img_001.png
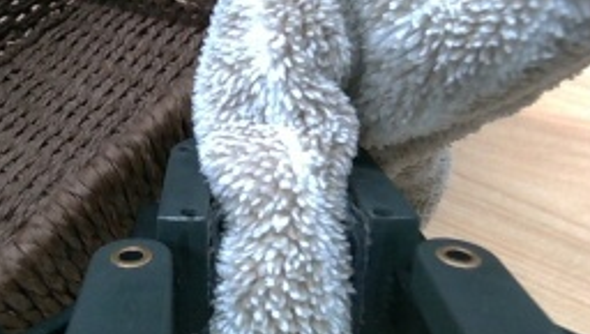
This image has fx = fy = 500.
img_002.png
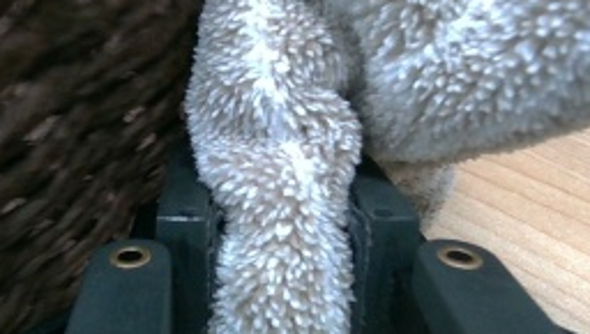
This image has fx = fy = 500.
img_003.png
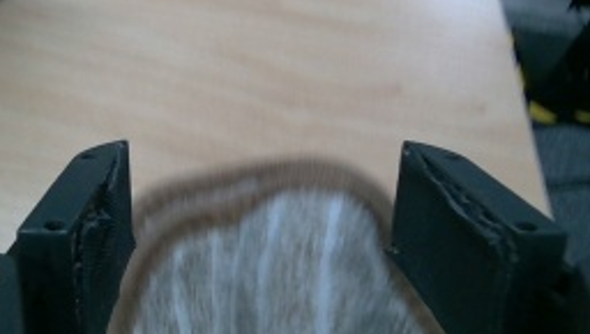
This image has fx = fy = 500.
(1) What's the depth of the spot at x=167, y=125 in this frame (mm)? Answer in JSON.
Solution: {"answer_mm": 226}
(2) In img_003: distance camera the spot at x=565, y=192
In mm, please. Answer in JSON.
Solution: {"answer_mm": 1161}
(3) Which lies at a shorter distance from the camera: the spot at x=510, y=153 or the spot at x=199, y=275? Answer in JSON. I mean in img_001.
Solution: {"answer": "spot at x=199, y=275"}
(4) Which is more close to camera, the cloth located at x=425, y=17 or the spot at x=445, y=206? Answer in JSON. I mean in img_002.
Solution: {"answer": "cloth located at x=425, y=17"}
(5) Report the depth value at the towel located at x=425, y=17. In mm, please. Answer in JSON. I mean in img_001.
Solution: {"answer_mm": 83}
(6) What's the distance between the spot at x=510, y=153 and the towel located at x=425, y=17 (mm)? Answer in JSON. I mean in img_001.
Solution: {"answer_mm": 182}
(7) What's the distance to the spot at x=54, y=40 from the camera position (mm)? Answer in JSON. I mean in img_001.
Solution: {"answer_mm": 320}
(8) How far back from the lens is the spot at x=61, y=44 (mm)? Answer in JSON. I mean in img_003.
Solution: {"answer_mm": 250}
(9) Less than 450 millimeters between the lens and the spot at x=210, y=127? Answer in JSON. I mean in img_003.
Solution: {"answer": true}
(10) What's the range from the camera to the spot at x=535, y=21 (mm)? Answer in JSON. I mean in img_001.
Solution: {"answer_mm": 79}
